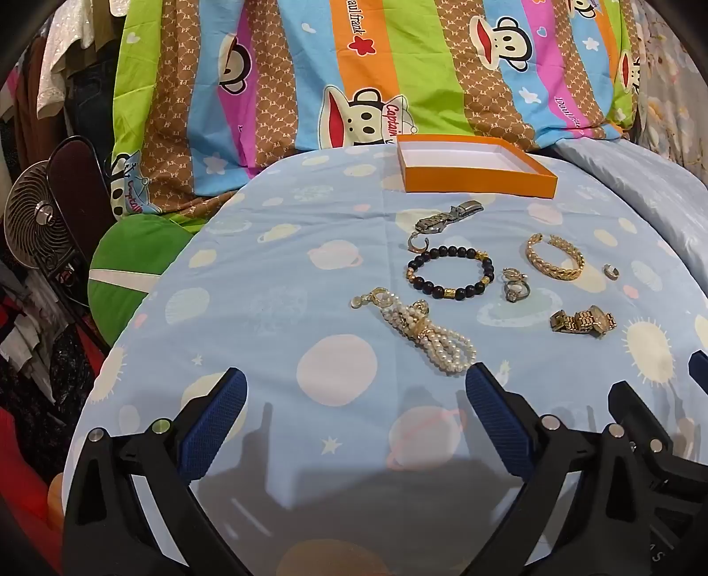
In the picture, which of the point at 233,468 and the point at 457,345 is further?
the point at 457,345

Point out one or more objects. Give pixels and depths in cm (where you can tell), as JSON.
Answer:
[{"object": "gold watch", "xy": [583, 322], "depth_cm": 13.3}, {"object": "gold cuff", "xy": [555, 257], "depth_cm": 19.4}, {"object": "striped cartoon-monkey blanket", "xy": [354, 79], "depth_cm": 47.8}, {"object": "empty orange box", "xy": [476, 170], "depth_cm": 27.2}, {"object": "green cushion", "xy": [128, 275], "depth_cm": 37.4}, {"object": "small fan", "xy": [37, 212]}]

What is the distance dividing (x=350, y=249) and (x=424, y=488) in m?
0.189

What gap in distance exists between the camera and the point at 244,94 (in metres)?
0.535

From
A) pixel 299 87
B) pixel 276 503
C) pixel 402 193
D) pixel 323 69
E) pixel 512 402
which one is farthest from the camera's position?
pixel 299 87

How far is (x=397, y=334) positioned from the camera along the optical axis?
0.164m

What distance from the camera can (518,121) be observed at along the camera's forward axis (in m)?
0.452

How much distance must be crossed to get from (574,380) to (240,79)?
837 millimetres

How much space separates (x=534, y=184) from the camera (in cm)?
26.8

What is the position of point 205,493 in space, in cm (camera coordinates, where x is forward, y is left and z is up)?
(9.8, 7.9, -11.0)

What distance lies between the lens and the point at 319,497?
9.9cm

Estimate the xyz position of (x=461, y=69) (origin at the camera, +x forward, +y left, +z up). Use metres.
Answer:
(0.459, -0.258, 0.523)

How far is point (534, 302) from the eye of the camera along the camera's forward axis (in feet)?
0.534

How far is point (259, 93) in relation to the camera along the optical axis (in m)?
0.530

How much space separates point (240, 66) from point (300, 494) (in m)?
0.831

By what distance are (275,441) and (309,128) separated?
0.597 meters

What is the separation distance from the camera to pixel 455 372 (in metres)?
0.138

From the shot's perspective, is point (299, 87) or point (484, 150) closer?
point (484, 150)
